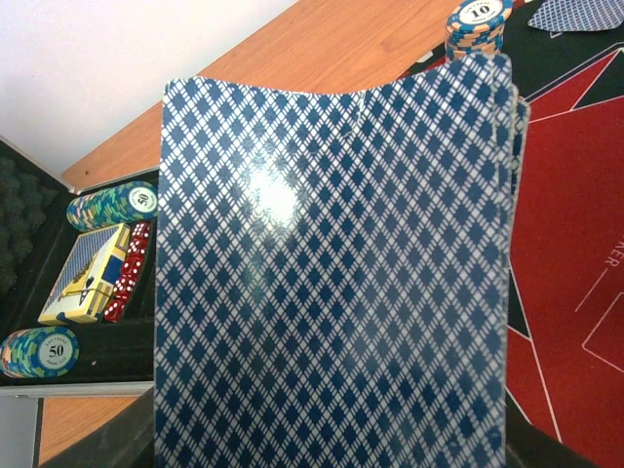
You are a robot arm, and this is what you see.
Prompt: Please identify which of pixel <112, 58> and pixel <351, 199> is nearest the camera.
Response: Pixel <351, 199>.

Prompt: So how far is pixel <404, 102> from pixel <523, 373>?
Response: 6.9 in.

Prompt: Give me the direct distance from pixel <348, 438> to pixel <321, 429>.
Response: 0.2 in.

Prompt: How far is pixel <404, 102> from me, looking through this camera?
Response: 2.5 in.

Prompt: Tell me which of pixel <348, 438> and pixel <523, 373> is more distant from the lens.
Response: Pixel <523, 373>.

